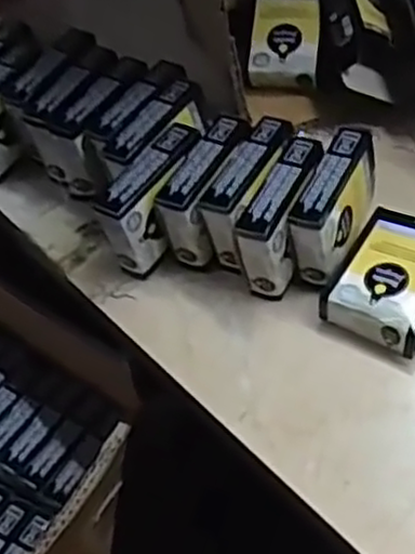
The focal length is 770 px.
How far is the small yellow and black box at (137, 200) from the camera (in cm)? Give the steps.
Opposite edges: (178, 124), (135, 276)
True span ≈ 8.9 cm
Apparent span = √((178 - 135)² + (276 - 124)²) = 158 px
Depth = focal length · true span / apparent span = 770 · 8.9 / 158 = 43.4 cm
